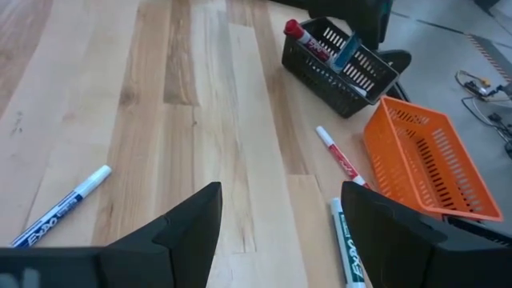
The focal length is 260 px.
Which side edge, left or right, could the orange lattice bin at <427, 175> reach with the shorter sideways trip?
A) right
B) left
A
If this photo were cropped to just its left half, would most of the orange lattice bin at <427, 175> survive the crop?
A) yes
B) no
B
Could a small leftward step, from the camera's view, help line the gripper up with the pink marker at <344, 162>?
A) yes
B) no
B
